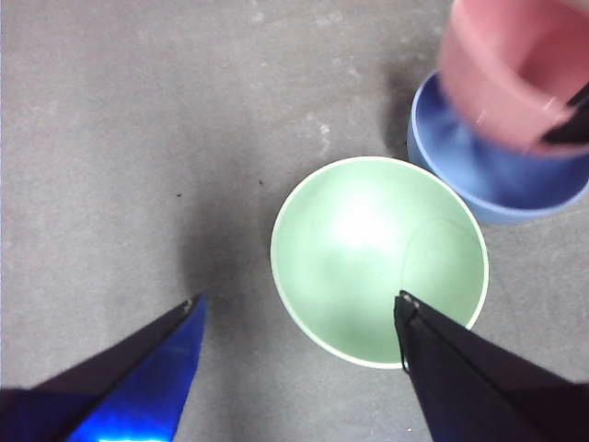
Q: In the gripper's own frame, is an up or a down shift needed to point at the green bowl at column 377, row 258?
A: Down
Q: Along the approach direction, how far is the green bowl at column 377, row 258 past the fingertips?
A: ~21.0 cm
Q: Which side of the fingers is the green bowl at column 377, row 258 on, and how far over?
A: Right by 6.5 cm
